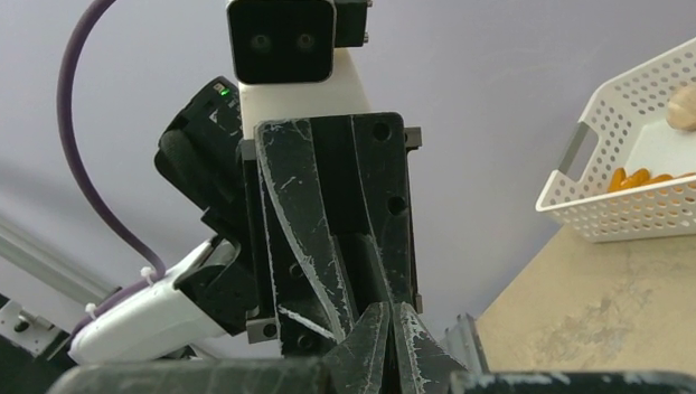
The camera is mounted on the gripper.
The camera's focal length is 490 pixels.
point x=541, y=331 camera range: 55.4 centimetres
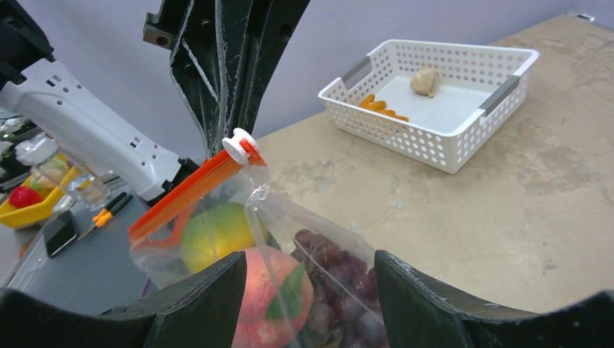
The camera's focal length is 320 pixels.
point x=478, y=303 camera range: 8.0 centimetres
